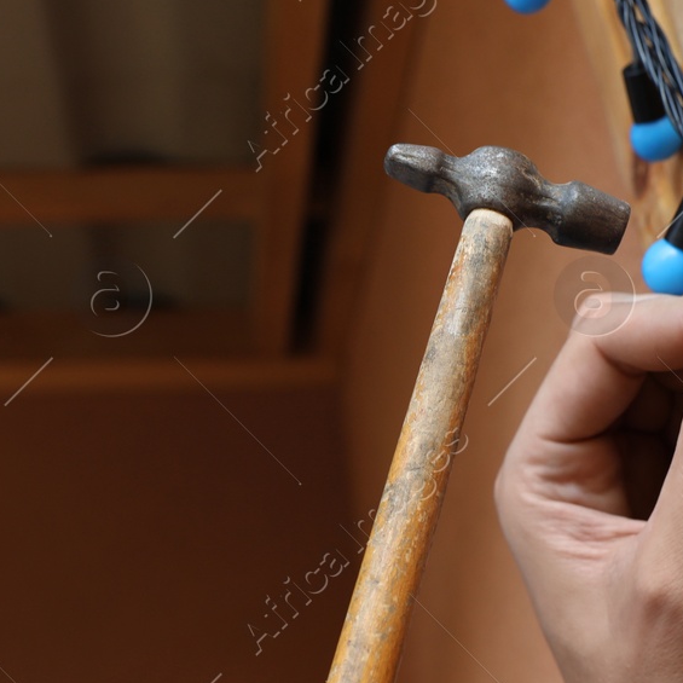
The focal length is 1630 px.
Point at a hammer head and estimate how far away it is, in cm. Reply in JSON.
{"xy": [514, 194], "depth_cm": 58.9}
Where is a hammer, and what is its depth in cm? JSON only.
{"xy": [440, 395], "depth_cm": 56.4}
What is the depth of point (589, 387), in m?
0.608
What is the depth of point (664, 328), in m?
0.564
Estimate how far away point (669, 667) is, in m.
0.566
